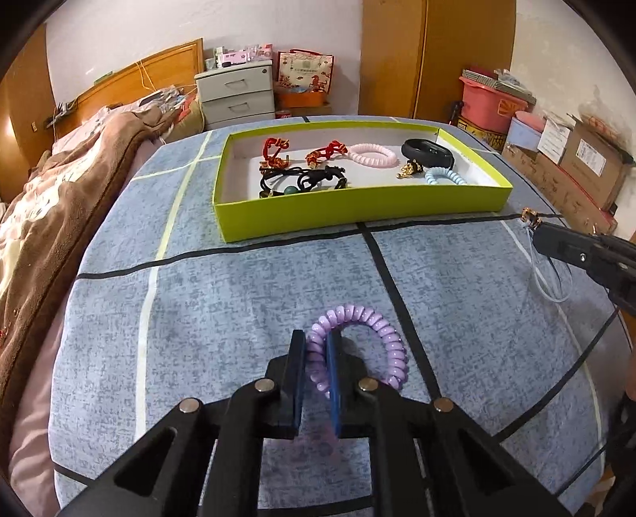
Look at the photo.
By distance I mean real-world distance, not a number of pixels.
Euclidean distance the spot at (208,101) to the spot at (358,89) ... 1.066m
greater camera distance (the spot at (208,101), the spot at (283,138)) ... the spot at (208,101)
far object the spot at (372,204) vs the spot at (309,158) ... the spot at (309,158)
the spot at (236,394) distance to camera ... 0.069m
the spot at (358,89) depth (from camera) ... 1.469m
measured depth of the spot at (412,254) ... 0.161m
